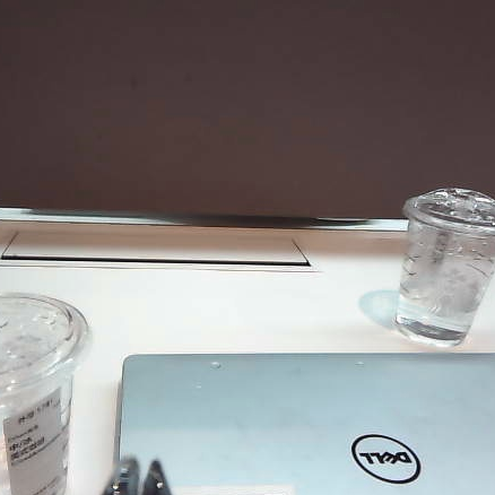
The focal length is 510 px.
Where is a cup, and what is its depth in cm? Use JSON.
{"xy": [460, 232], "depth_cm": 42.3}
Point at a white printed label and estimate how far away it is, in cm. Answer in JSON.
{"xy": [36, 435], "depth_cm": 25.2}
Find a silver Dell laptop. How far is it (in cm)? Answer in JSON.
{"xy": [398, 446], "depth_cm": 32.5}
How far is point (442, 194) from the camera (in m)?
0.488
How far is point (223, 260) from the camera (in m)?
0.637
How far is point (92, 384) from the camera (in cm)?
39.6
